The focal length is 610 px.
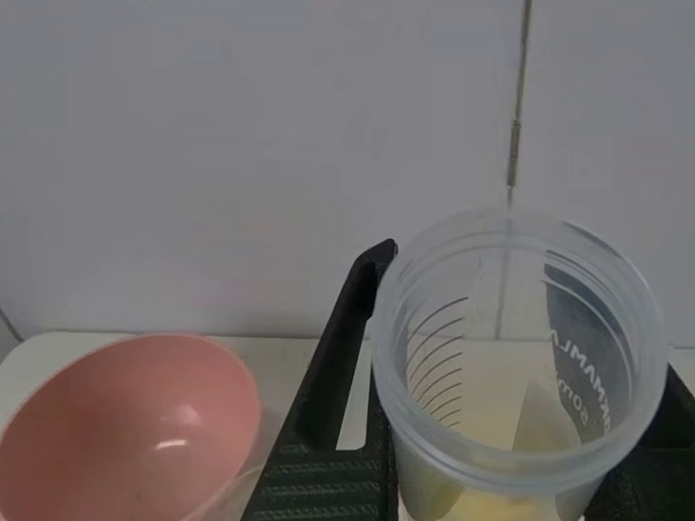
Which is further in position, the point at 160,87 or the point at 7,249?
the point at 7,249

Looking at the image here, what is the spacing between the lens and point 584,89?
328mm

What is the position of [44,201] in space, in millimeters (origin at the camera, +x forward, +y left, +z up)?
(443, 203, 39)

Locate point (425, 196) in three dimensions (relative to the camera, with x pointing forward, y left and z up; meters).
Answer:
(0.394, -0.052, 0.041)

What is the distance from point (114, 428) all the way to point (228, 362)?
0.10 m

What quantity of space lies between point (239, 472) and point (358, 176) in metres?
0.19

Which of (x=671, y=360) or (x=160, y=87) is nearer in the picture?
(x=160, y=87)

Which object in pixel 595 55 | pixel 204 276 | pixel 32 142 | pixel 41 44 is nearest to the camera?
pixel 595 55

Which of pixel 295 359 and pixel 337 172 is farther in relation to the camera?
pixel 295 359

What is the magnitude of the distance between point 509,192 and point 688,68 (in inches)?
4.83

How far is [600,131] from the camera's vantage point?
343 millimetres

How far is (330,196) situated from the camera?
40.6 centimetres

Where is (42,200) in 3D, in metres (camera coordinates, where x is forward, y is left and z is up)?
(0.443, 0.205, 0.040)

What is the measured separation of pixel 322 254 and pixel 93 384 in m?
0.17

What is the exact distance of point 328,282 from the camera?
1.510 feet

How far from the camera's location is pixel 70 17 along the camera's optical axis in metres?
0.35

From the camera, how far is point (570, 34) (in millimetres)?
310

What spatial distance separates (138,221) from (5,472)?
0.572 ft

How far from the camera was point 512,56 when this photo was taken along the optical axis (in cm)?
32.3

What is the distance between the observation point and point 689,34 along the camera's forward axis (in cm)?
29.9

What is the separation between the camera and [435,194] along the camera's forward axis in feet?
1.28

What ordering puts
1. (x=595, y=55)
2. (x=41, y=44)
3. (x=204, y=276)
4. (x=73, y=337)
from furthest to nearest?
1. (x=73, y=337)
2. (x=204, y=276)
3. (x=41, y=44)
4. (x=595, y=55)

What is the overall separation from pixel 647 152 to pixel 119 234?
0.36 meters
